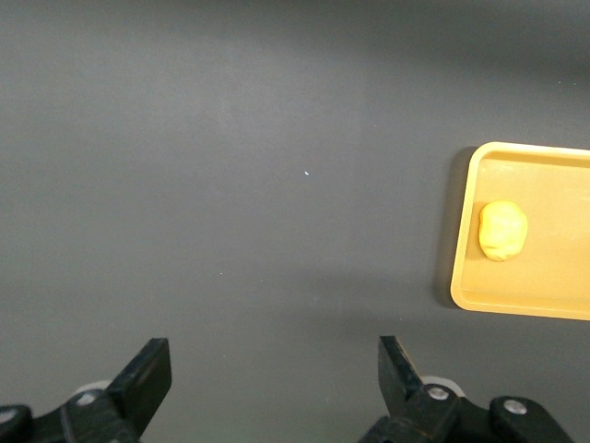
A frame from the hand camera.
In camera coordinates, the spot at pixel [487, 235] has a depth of 534 millimetres.
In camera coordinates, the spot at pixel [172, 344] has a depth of 612 millimetres.
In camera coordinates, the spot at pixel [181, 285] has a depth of 596 millimetres.
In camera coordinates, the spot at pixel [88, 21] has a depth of 538 millimetres.
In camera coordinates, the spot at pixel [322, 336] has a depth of 607 millimetres.
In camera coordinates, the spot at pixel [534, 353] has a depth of 608 millimetres.
